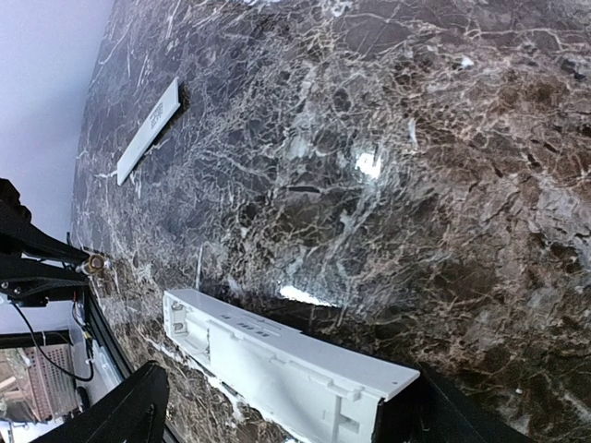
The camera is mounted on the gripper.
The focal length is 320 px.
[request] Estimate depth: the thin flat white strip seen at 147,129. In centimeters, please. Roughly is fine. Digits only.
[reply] 25
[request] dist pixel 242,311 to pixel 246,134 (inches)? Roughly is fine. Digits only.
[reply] 4
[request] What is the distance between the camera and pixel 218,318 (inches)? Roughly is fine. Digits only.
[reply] 5
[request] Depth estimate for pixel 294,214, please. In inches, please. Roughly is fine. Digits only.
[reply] 5
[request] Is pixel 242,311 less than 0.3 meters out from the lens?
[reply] Yes
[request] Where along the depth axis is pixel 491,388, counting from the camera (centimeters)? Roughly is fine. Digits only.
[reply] 8
